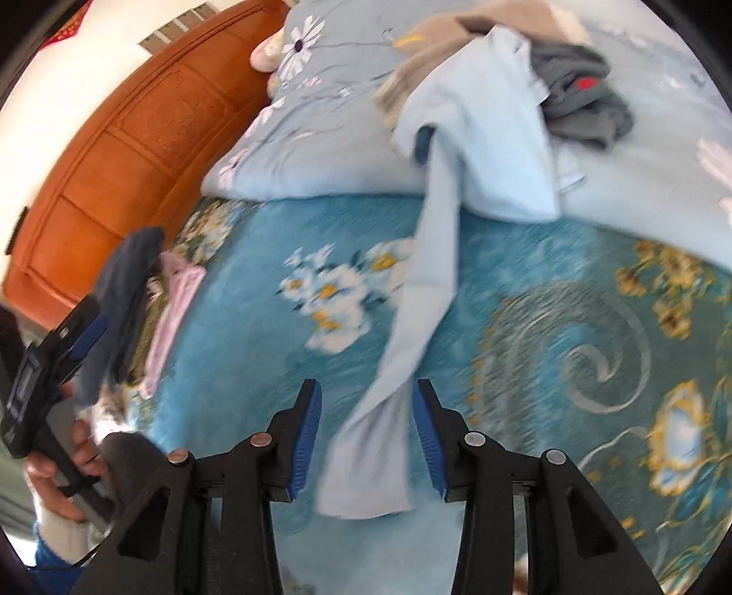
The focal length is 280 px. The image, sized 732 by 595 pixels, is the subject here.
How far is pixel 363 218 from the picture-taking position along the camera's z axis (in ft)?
1.107

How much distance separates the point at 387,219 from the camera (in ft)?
1.039

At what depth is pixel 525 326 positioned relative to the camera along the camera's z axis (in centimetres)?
19.1

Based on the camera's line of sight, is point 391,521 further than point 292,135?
No

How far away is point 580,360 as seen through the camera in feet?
0.518

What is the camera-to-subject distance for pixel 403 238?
29.1 centimetres

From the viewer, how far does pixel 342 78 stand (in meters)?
0.520

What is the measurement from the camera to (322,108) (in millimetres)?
493

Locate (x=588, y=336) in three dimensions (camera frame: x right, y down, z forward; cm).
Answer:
(16.8, 1.7, 16.1)

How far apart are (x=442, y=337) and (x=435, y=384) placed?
4.0cm

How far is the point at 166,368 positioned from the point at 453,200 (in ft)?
1.896

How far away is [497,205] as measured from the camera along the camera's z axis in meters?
0.217

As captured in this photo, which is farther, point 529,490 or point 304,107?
point 304,107

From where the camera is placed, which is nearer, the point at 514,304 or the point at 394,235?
the point at 514,304

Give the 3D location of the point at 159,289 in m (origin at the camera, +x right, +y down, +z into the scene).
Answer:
(-0.419, -0.048, 0.458)

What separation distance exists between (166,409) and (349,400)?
1.337ft

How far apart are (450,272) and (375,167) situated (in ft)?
0.577

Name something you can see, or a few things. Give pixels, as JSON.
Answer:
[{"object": "pale blue garment", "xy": [481, 128]}]
